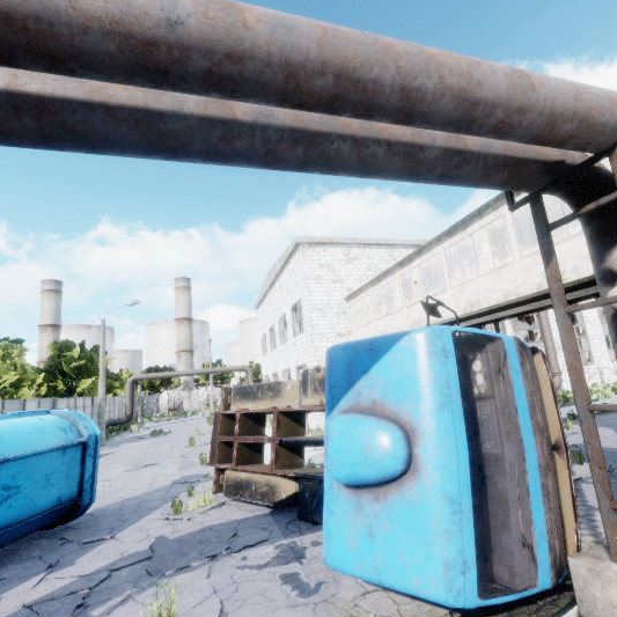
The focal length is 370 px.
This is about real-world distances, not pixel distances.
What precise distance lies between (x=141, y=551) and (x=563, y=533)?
23.2ft

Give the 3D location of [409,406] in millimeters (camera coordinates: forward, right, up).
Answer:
(4162, 1163, -1122)

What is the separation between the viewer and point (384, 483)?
407cm

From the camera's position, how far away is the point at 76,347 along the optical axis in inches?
1708

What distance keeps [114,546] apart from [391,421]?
6906 mm

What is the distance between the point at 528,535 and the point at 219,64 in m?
5.37

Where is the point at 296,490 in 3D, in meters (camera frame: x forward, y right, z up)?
(8.42, -0.22, -4.10)

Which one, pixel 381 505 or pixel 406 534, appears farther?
pixel 381 505

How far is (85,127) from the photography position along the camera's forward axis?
115 inches

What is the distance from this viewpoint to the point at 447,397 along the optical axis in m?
4.04

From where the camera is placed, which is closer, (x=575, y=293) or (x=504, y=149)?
(x=504, y=149)

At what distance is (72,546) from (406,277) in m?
17.5

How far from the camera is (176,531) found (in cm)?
809

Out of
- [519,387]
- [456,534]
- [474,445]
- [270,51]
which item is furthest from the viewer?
[474,445]

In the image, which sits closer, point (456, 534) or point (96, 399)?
point (456, 534)

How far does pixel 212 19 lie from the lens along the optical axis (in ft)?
7.57

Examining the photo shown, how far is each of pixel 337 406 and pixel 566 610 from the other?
3.22 meters

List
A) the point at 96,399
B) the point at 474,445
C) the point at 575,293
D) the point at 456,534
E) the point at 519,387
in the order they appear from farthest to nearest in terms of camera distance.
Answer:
the point at 96,399 → the point at 575,293 → the point at 474,445 → the point at 519,387 → the point at 456,534

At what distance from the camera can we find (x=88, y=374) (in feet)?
145

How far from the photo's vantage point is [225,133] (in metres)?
3.17

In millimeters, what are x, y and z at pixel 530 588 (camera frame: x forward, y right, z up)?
(3821, 2382, -2989)

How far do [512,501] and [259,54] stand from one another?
5001 millimetres

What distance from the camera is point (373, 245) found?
23.7 metres
